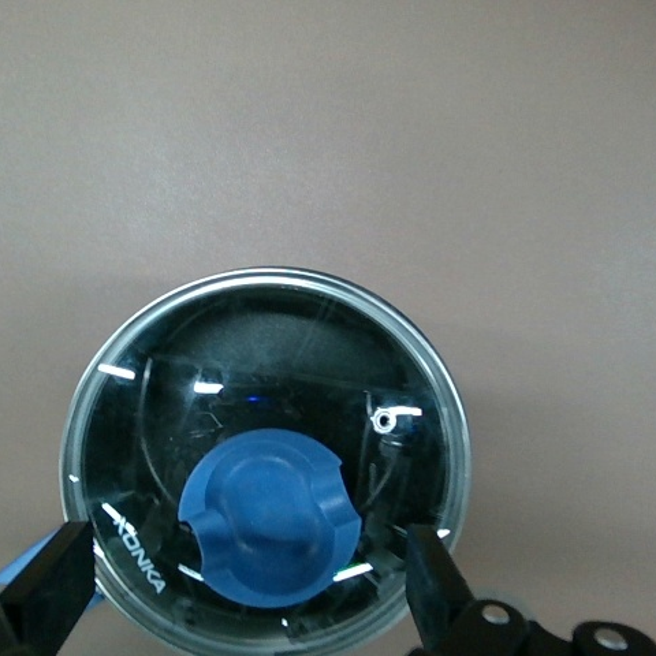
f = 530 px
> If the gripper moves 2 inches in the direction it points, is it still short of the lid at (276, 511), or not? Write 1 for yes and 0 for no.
0
